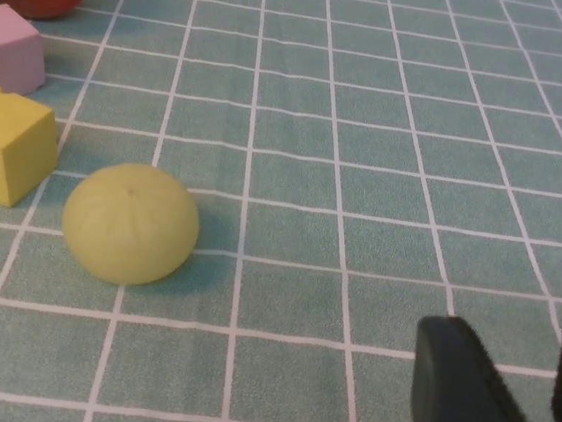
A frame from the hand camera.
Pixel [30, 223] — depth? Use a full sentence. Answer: Relative to the camera, pixel [30, 223] sits at a depth of 29.0 centimetres.
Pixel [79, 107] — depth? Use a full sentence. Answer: Relative to the camera, pixel [79, 107] sits at a depth of 35.5 centimetres.
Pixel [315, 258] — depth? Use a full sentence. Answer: Relative to the camera, pixel [315, 258] sits at a depth of 30.4 centimetres.
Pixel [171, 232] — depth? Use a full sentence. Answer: Relative to the camera, pixel [171, 232] sits at a depth of 26.3 centimetres.
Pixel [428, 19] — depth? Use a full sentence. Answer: Relative to the camera, pixel [428, 19] sits at a depth of 50.2 centimetres.
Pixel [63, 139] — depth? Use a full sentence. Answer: Relative to the camera, pixel [63, 139] sits at a depth of 33.4 centimetres.
